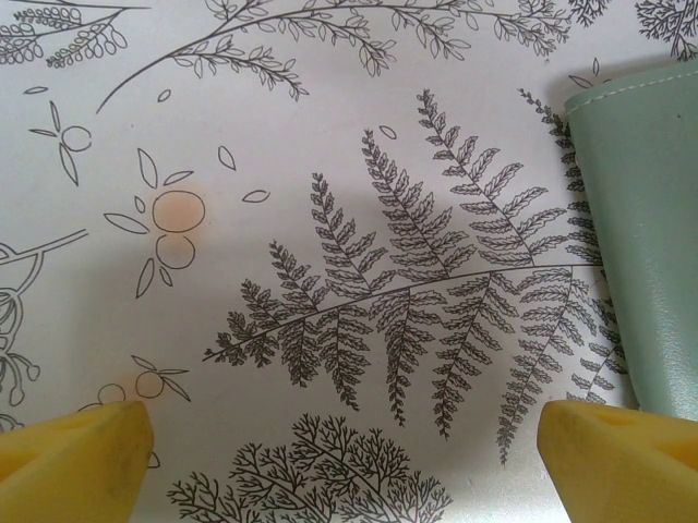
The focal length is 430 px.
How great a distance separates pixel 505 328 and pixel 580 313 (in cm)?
2.3

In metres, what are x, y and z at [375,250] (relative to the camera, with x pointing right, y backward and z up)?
(0.006, -0.112, 0.003)

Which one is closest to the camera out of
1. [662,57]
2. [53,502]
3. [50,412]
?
[53,502]

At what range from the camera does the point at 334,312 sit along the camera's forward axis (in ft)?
0.361

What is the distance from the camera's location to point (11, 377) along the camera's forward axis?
10.0 centimetres

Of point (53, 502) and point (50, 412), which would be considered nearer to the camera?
point (53, 502)

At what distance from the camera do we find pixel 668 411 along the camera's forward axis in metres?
0.112

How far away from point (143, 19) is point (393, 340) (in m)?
0.105

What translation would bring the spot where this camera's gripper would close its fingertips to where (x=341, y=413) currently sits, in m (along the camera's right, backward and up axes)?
(-0.005, -0.016, -0.005)

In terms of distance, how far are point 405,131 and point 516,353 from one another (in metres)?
0.068

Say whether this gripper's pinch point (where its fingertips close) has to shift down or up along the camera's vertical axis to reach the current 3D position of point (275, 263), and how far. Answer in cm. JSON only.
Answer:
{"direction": "up", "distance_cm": 3.4}

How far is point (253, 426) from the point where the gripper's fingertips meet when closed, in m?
0.030

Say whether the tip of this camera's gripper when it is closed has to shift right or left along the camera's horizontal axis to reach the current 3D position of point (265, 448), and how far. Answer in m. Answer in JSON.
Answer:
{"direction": "left", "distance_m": 0.024}

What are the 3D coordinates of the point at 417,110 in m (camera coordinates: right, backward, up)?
(0.017, -0.115, 0.041)

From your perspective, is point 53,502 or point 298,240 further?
point 298,240

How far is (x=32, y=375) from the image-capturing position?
0.330 feet

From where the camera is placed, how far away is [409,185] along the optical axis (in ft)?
0.374

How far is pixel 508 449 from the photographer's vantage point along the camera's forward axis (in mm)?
114

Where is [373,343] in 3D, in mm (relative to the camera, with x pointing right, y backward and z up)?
(5, -111, -21)

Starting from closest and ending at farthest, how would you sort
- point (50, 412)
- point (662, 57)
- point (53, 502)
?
1. point (53, 502)
2. point (50, 412)
3. point (662, 57)

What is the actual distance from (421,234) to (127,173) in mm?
77

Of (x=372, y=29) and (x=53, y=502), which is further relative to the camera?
(x=372, y=29)

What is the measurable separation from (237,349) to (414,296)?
0.157 feet

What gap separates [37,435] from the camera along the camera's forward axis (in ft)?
0.230

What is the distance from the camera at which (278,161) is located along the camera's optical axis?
0.110m

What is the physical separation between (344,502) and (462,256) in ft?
0.234

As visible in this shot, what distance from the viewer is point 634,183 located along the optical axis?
0.363 feet
